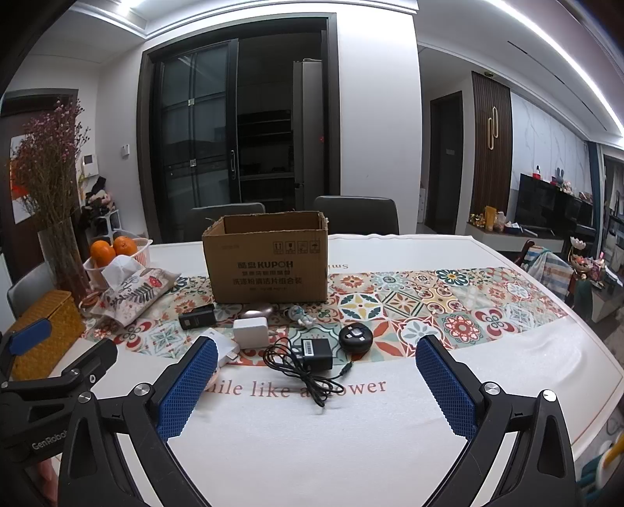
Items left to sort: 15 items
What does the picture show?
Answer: A two-jawed gripper with blue pads reaches over a dining table holding a cardboard box, small electronic items, a black cable, orange fruit and a vase of dried flowers.
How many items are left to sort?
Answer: There are 15 items left to sort.
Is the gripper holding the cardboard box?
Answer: No, it's empty.
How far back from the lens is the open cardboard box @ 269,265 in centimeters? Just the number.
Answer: 42.8
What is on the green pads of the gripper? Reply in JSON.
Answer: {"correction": "the gripper pads are blue, not green", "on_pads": "a fine textured pattern"}
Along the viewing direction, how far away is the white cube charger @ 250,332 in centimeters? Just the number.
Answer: 34.5
